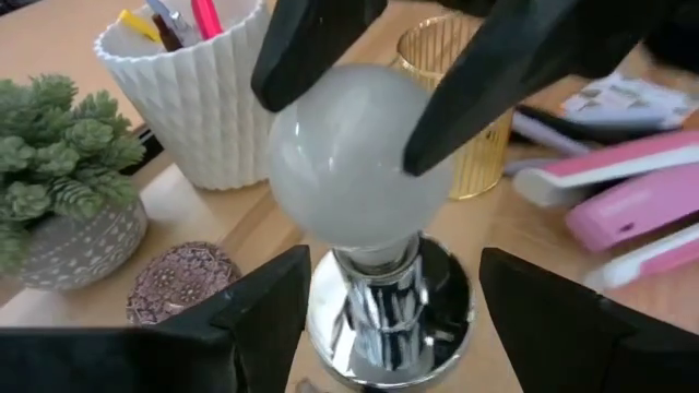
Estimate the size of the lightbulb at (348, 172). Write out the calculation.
Physical size ≈ 5.4 cm
Edges: (302, 228), (421, 88)
Size in pixels = sqrt((421 - 302)^2 + (228 - 88)^2) = 184 px
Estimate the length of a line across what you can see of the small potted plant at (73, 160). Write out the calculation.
Physical size ≈ 13.8 cm
Edges: (73, 82), (73, 287)
Size in pixels = 287 - 82 = 205 px
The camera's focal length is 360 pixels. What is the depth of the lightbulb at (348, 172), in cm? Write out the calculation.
Depth = focal length * physical size / size in pixels = 360 * 5.4 / 184 = 10.6 cm
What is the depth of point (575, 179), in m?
0.21
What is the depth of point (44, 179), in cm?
19.2
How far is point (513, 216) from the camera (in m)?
0.25
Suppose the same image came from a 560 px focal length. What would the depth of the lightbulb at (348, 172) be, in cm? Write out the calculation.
Depth = focal length * physical size / size in pixels = 560 * 5.4 / 184 = 16.4 cm
